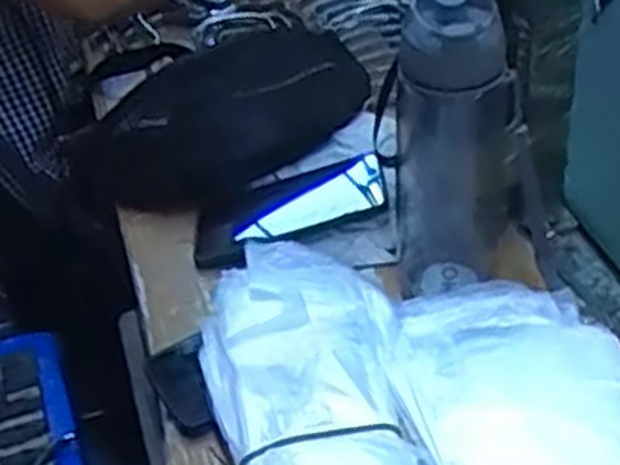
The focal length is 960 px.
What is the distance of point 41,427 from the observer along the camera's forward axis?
0.968m

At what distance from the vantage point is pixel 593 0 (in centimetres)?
99.2

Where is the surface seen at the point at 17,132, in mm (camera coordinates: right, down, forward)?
(-342, -116, 1121)

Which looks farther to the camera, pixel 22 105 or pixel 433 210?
pixel 22 105

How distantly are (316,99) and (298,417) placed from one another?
0.355 m

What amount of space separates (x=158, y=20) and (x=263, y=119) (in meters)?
0.314

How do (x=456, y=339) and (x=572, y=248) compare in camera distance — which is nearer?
(x=456, y=339)

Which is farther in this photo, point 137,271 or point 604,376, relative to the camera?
point 137,271

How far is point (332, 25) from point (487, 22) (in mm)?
504

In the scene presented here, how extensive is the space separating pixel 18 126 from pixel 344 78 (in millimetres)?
446

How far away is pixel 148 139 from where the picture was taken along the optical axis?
0.879 metres

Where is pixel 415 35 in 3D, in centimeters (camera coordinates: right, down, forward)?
(6.5, -12.1, 58.3)

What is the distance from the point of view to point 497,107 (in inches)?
25.96

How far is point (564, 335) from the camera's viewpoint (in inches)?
24.54

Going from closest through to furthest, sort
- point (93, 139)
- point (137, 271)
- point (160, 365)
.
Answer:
point (160, 365), point (137, 271), point (93, 139)

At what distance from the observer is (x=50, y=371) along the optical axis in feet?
3.281

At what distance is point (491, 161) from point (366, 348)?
0.170 meters

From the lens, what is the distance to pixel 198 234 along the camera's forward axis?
2.681 feet

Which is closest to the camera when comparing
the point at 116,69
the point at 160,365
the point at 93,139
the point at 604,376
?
the point at 604,376

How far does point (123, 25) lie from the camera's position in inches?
42.60

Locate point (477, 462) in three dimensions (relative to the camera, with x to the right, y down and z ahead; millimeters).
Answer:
(96, 131, 549)

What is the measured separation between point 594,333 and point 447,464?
147 millimetres

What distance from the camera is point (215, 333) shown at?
66.1 centimetres
